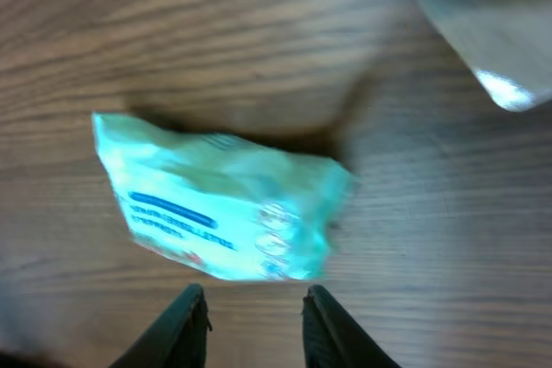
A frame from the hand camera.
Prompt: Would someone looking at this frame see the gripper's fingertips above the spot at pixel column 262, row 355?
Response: Yes.

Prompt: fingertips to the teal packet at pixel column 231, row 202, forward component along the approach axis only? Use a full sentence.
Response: For the fingertips to be even with the teal packet at pixel column 231, row 202, the arm must advance 60 mm.

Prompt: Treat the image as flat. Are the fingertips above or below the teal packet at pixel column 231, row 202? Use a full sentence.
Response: In the image, the fingertips are below the teal packet at pixel column 231, row 202.

